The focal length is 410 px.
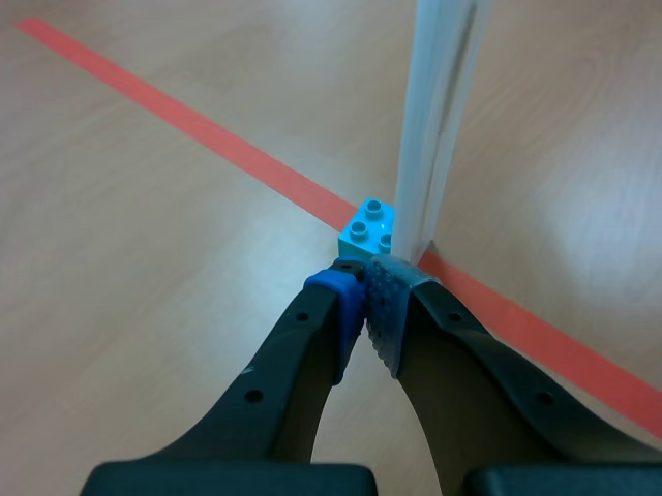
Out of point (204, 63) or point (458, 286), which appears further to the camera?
point (204, 63)

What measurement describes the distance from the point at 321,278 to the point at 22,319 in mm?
185

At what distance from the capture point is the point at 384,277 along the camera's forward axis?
0.362 feet

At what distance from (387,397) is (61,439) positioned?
5.58 inches

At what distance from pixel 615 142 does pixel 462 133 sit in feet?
0.331

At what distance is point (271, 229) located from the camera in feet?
0.761

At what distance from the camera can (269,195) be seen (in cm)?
24.6

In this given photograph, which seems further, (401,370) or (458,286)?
(458,286)

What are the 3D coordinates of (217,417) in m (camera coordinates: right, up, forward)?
(-0.018, -0.025, 0.062)

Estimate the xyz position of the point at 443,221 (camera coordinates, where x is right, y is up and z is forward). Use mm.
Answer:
(62, 20, 233)

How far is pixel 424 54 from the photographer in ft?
0.324

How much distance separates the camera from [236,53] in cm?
33.5

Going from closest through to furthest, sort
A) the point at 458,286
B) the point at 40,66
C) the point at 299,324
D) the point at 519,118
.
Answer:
the point at 299,324
the point at 458,286
the point at 519,118
the point at 40,66

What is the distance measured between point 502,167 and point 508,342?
119 mm

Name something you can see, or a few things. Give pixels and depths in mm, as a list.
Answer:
- edge-on card [440,115]: 131 mm

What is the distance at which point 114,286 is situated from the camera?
21.4cm

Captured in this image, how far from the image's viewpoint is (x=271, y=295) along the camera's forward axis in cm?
20.9

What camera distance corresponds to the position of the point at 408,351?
0.103 metres
